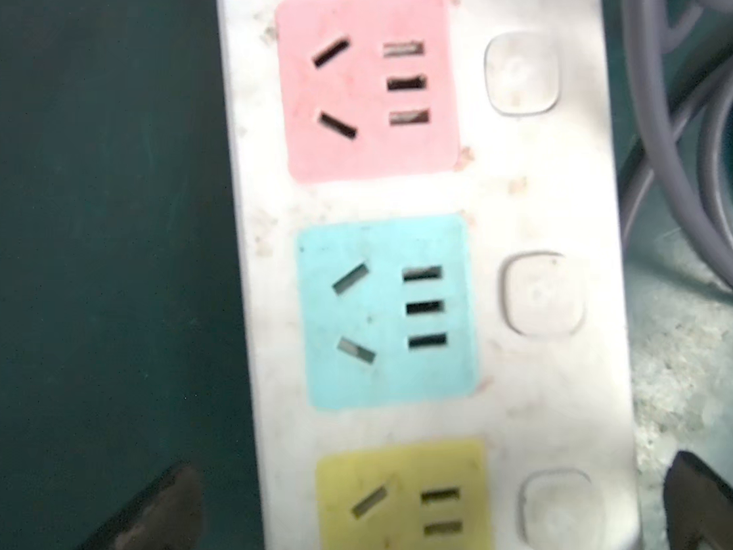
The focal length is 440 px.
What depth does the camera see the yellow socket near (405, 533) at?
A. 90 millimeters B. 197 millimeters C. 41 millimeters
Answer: A.
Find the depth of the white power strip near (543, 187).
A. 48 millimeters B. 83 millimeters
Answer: B.
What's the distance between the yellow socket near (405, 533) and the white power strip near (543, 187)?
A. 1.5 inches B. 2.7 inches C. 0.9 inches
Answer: B.
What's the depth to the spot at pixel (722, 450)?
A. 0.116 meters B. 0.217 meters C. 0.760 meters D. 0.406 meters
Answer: A.
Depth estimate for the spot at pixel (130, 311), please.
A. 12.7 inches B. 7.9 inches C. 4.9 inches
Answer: C.
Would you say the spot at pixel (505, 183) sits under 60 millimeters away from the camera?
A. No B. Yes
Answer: A.
